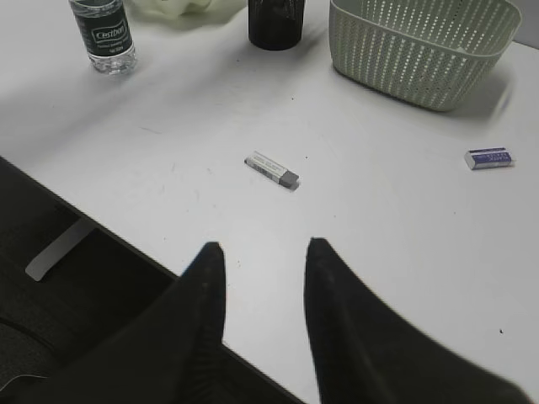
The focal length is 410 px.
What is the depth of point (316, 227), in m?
0.40
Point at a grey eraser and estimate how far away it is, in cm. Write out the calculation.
Pixel: (271, 169)
Endpoints: (249, 156), (298, 185)
Apparent size = √((298 − 249)² + (185 − 156)²) = 57 px
Actual size ≈ 6.2 cm
Distance from the camera = focal length × actual size ÷ apparent size = 410 × 6.2 ÷ 57 = 44.6 cm
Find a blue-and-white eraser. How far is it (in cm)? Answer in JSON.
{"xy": [488, 158], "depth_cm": 44.5}
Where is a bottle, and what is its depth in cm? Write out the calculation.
Pixel: (102, 33)
Endpoints: (83, 40), (128, 26)
Apparent size = √((128 − 83)² + (40 − 26)²) = 47 px
Actual size ≈ 5.7 cm
Distance from the camera = focal length × actual size ÷ apparent size = 410 × 5.7 ÷ 47 = 49.7 cm
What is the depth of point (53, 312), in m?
1.00
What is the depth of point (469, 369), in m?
0.06
